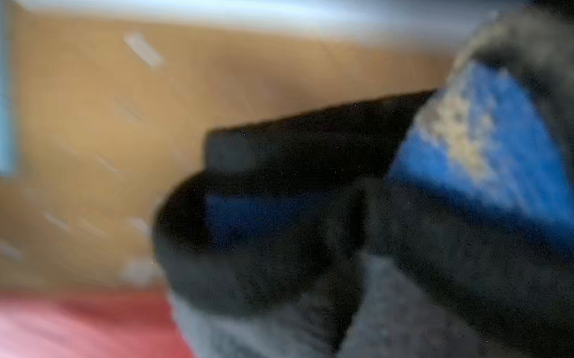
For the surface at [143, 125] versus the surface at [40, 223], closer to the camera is the surface at [143, 125].
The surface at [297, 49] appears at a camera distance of 13.1 centimetres.
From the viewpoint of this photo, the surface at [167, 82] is 15.2 centimetres away.
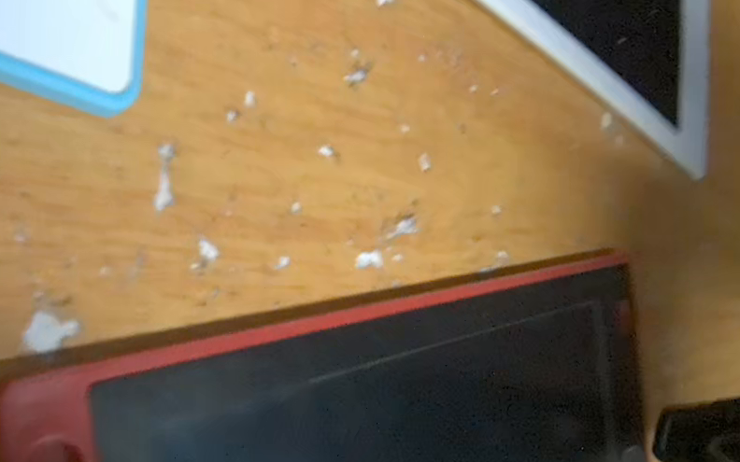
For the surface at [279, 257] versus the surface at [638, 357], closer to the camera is the surface at [279, 257].
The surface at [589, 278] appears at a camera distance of 23.2 centimetres.
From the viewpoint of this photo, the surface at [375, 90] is 16.4 centimetres away.
